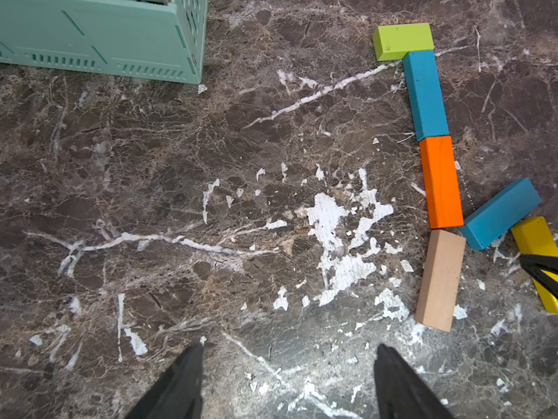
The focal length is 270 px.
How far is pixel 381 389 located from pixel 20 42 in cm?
35.1

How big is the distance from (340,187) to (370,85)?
0.113 m

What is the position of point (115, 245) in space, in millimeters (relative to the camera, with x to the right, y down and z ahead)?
(-151, 31, 259)

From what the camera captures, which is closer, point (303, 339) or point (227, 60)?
point (303, 339)

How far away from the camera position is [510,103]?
30.6cm

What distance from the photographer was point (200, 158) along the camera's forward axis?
0.274 metres

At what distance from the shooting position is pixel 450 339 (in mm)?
272

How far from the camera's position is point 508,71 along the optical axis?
31.0cm

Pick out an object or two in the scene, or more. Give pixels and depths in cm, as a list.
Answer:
- shiny marble desk [119, 217]: 26.2 cm

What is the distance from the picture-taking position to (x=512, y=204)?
274 mm

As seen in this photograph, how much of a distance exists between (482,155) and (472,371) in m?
0.214

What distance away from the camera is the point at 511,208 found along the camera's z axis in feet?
0.897

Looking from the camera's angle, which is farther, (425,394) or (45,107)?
(45,107)

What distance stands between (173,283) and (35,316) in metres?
0.119

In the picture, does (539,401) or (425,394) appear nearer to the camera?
(425,394)

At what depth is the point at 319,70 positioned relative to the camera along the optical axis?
0.293 meters

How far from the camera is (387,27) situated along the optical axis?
0.287 metres

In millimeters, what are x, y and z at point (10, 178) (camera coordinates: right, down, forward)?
(-247, -27, 259)
